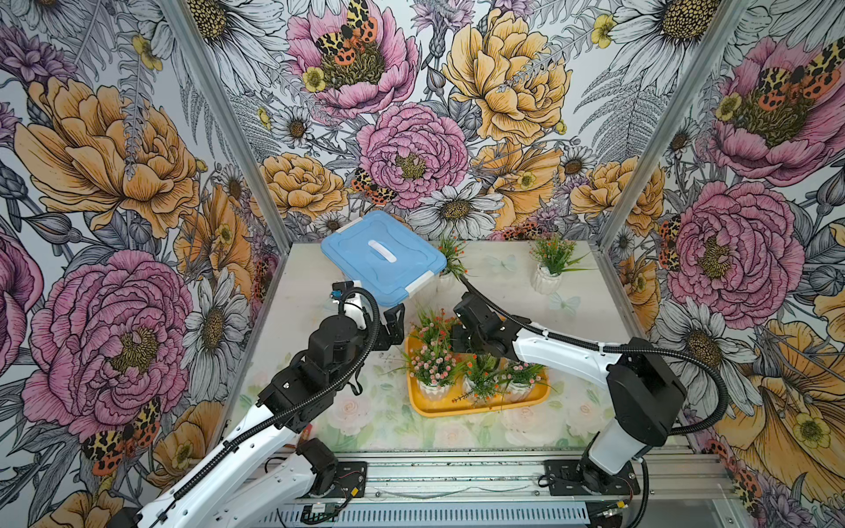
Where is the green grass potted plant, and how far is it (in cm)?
(552, 253), 104.8 cm
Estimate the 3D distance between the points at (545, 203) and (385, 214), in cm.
55.1
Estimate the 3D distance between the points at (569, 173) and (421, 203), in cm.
49.0
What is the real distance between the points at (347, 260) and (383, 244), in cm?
11.5
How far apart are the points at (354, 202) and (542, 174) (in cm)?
63.1
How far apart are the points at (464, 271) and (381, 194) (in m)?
0.401
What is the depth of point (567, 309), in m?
1.058
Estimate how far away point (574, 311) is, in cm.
105.5
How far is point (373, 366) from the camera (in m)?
0.933
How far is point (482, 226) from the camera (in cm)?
123.8
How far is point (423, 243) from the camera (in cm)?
98.8
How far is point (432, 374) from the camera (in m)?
0.759
